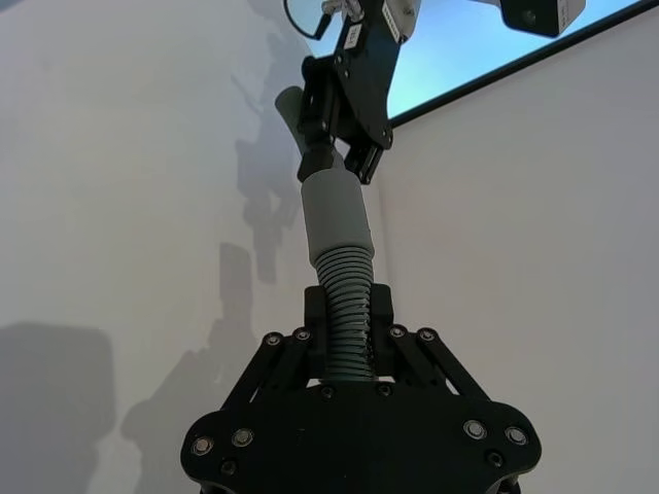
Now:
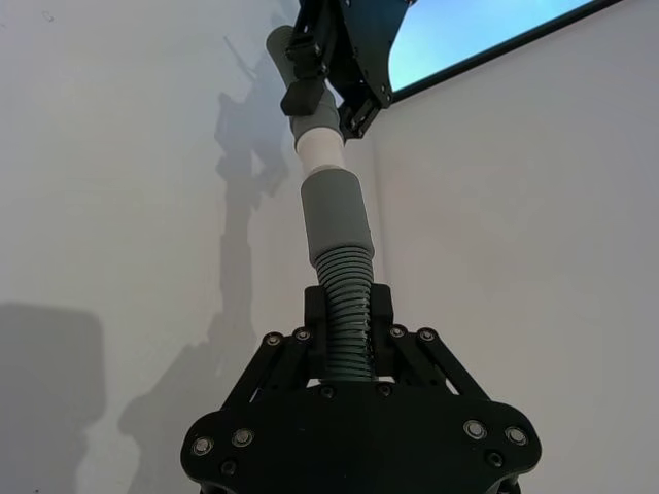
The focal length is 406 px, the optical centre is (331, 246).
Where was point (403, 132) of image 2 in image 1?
[406, 156]
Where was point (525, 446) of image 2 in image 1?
on the gripper
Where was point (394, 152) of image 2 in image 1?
[398, 176]
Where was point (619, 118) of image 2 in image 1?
[624, 140]
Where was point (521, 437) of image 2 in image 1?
on the gripper
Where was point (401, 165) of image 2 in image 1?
[404, 189]
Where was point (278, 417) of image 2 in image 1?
on the gripper
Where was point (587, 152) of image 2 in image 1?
[593, 175]
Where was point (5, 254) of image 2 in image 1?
out of view
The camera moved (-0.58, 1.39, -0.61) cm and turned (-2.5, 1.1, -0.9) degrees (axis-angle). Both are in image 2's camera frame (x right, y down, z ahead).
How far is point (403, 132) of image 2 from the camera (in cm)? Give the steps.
Match in image 1: (406, 156)
Lens distortion: small
Without the rotation = (406, 156) rotated by (2.5, -1.1, 0.9) degrees = (400, 139)
Parallax in y = 139 - 132 = 7 px, too small to triangulate
Depth ≈ 74.2 cm
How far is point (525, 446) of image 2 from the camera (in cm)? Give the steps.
Match in image 1: it moves with the camera, so can't triangulate
Depth ≈ 10.2 cm
